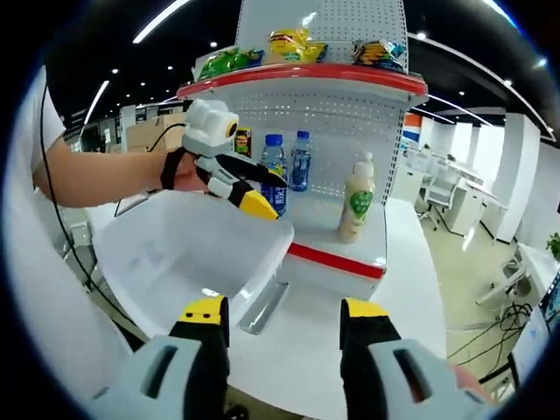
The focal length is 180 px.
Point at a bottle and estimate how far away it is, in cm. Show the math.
Pixel: (300, 152)
Edge pixels: (300, 191), (302, 131)
Span in the image = √((302 − 300)² + (191 − 131)²) = 60 px
Physical span ≈ 20.3 cm
Depth = focal length × physical span ÷ span in the image = 180 × 20.3 ÷ 60 = 60.9 cm
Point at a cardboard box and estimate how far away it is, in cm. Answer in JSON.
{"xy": [143, 135], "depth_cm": 88.2}
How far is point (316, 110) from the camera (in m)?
0.585
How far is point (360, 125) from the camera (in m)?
0.545
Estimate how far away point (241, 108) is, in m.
0.696
